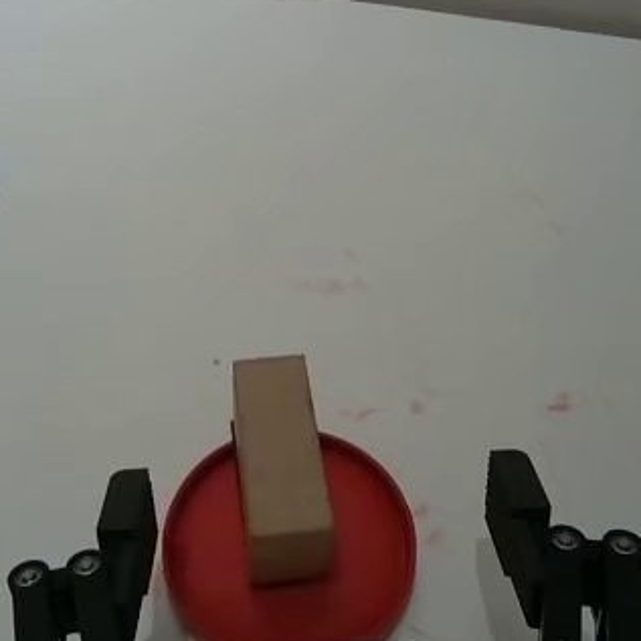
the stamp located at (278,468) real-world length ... 55 millimetres
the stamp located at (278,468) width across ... 19 millimetres
